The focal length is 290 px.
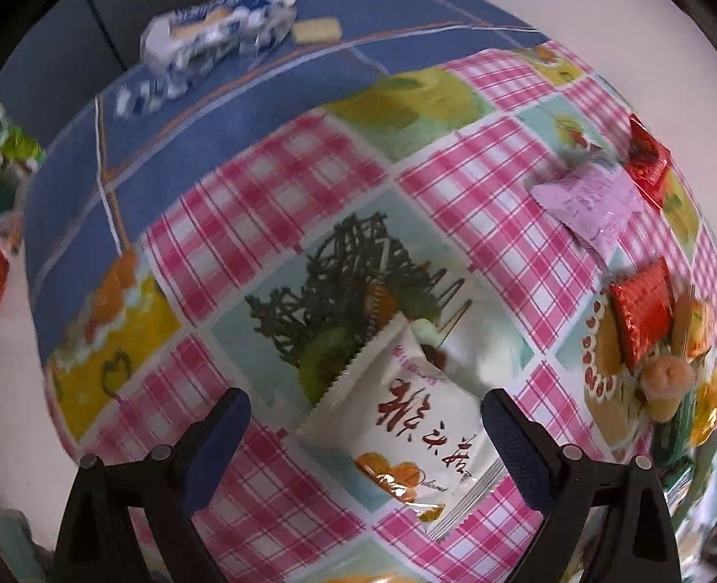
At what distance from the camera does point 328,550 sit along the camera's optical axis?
99 mm

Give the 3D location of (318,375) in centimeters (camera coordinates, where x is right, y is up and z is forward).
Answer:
(-1.7, -3.6, 12.1)

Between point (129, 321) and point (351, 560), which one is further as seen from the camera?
point (129, 321)

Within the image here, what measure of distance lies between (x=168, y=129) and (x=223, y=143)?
0.059 meters

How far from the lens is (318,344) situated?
12.5 cm

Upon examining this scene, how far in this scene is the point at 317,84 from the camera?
0.166m

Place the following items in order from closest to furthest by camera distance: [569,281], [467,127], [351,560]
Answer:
[351,560], [569,281], [467,127]

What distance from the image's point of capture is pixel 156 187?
0.461ft

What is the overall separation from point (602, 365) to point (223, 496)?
0.223m

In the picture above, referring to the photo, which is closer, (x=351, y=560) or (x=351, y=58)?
(x=351, y=560)

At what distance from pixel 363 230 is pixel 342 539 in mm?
150

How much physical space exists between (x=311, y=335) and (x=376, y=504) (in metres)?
0.085

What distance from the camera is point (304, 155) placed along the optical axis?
0.484 feet

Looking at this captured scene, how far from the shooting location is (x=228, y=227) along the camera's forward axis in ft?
0.441

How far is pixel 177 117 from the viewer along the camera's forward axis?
0.512 feet

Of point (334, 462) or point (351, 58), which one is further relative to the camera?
point (351, 58)

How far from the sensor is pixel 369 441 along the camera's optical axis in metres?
0.098

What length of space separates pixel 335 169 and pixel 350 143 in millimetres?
21

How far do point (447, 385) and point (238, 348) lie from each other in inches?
3.56

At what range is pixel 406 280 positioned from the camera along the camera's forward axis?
0.440 ft

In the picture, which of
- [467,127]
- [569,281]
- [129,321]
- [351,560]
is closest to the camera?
[351,560]

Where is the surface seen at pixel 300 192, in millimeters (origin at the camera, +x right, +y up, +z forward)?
(-29, 51, 141)

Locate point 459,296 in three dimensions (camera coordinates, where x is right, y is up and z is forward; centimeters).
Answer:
(4.8, -0.2, 13.4)
